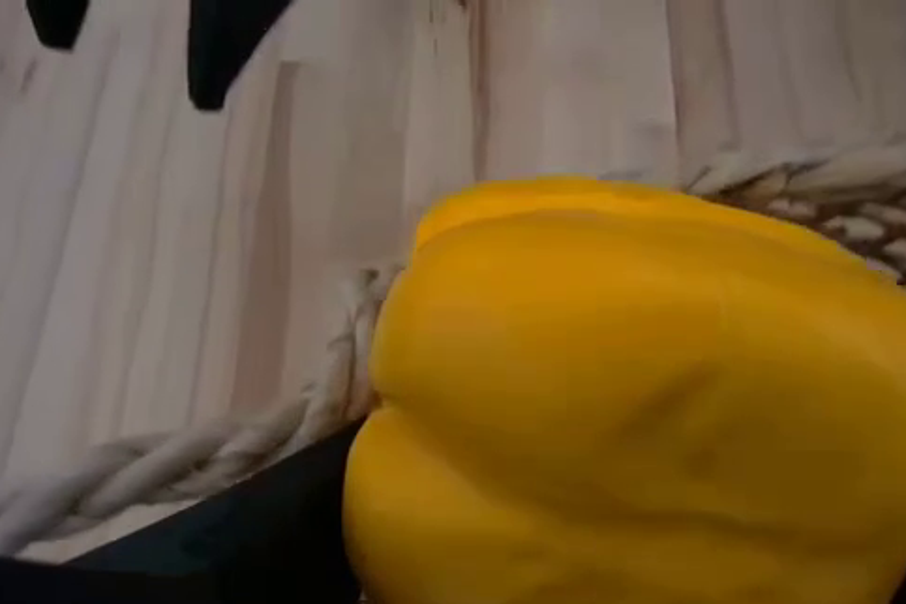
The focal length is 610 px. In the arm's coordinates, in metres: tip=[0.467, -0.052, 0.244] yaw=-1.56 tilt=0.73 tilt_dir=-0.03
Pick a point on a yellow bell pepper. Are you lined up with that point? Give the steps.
Yellow bell pepper: at (659, 443)
Spot straight below the gripper: (597, 449)
Offset right in the image ≈ 0.001 m
Offset up in the image ≈ -0.009 m
Image right, in the arm's axes = (cos(yaw), sin(yaw)) = (cos(-1.56), sin(-1.56)) = (0.011, -1.000)
Image up, in the arm's axes = (-sin(yaw), cos(yaw)) = (1.000, 0.011)
Move = offset right × image right + offset up × image up = 0.001 × (0.011, -1.000) + (-0.009) × (1.000, 0.011) = (-0.009, -0.001) m
New position = tip + move = (0.467, -0.052) + (-0.009, -0.001) = (0.458, -0.053) m
Length of the move = √((-0.009)² + (-0.001)²) = 0.009 m
Lined up (within 0.02 m)? 0.009 < 0.02, so yes
